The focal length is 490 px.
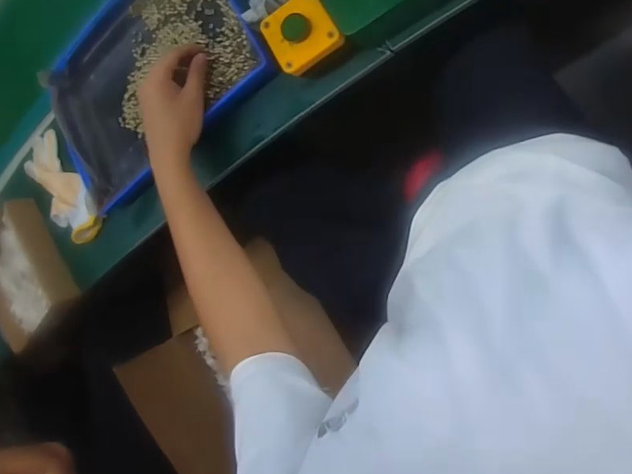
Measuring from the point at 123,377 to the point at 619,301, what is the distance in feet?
3.104

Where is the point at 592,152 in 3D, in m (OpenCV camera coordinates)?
(0.309, -0.091, 0.480)

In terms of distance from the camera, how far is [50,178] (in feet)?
2.171

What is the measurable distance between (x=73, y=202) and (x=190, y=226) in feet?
0.922

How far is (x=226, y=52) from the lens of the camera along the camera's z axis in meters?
0.529

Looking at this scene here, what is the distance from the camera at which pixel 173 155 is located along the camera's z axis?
0.497 m

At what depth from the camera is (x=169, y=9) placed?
21.83 inches

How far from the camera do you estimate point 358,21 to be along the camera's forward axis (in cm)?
42.4

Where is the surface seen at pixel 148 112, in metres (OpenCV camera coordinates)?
(-0.187, -0.127, 0.500)

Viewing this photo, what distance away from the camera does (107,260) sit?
0.674 meters

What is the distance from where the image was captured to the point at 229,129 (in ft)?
1.779

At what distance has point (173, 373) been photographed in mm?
1001

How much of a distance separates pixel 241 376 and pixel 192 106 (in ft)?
0.910

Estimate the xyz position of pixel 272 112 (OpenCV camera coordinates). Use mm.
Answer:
(-51, -136, 530)

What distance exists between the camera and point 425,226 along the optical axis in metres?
0.520
